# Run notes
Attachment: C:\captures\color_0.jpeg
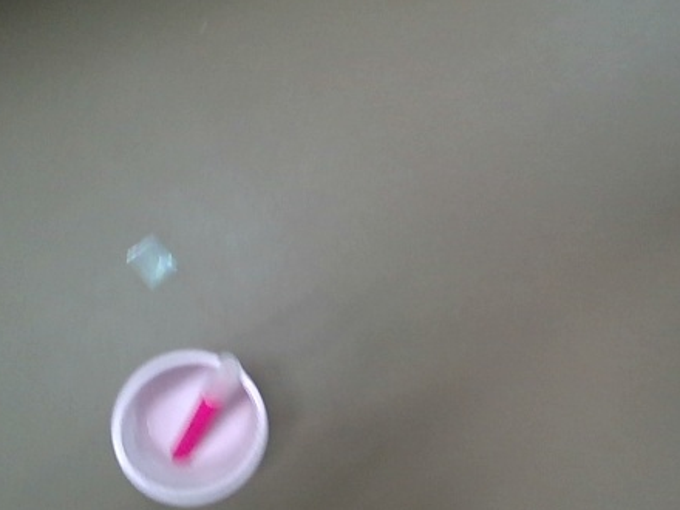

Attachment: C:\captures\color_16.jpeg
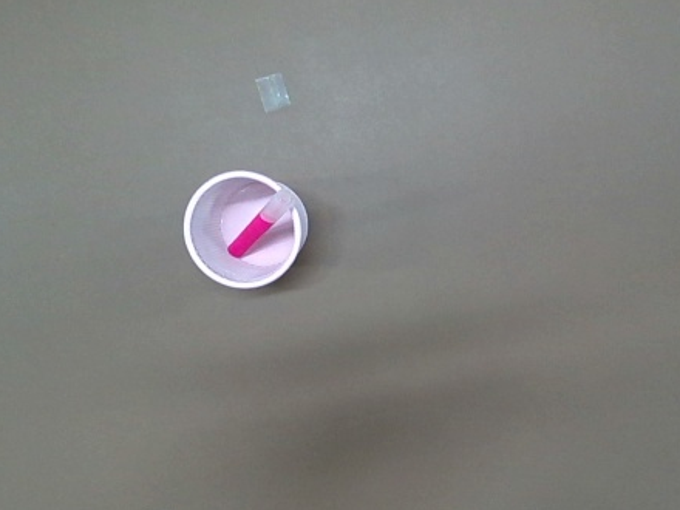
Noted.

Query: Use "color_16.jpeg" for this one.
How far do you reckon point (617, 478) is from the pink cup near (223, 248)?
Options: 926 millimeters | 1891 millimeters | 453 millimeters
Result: 453 millimeters
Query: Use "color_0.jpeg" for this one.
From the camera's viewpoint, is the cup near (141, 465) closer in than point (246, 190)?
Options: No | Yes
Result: Yes
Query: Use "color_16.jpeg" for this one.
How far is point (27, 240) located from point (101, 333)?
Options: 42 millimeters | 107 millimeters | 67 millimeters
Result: 107 millimeters
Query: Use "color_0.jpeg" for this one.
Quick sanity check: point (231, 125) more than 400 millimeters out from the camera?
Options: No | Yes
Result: Yes
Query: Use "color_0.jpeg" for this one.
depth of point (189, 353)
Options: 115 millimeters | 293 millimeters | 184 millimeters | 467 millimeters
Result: 467 millimeters
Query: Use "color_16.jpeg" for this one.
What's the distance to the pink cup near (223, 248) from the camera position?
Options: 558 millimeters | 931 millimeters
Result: 558 millimeters
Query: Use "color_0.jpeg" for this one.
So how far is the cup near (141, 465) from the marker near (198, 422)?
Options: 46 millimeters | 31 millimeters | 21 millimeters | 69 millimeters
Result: 46 millimeters
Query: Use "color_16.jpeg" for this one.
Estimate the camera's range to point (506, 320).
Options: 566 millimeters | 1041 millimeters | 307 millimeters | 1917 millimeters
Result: 566 millimeters
